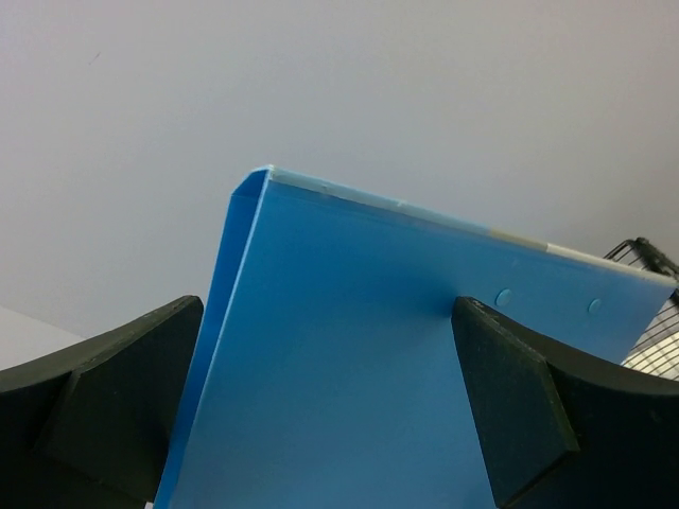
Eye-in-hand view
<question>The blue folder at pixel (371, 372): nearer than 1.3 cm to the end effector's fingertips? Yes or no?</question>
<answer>No</answer>
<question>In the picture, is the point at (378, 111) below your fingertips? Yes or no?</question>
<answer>No</answer>
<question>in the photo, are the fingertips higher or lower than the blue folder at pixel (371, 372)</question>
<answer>Higher</answer>
